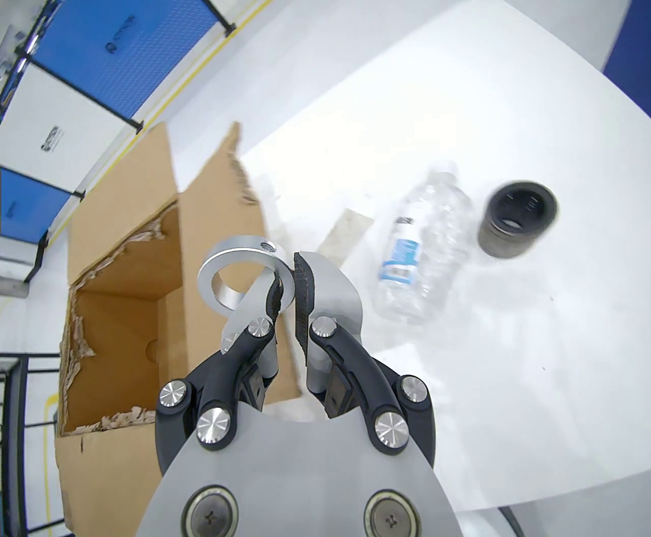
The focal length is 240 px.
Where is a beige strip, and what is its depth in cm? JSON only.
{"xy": [348, 232], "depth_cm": 34.6}
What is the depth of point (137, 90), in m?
2.369
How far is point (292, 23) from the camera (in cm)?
177.0
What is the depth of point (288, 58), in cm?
169.7
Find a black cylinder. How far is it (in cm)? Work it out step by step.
Position in the image: (518, 218)
Endpoints: (490, 198), (537, 239)
Size in pixels = √((537 − 490)² + (239 − 198)²) = 62 px
Real size ≈ 5.1 cm
Distance = focal length × real size / size in pixels = 240 × 5.1 / 62 = 19.7 cm
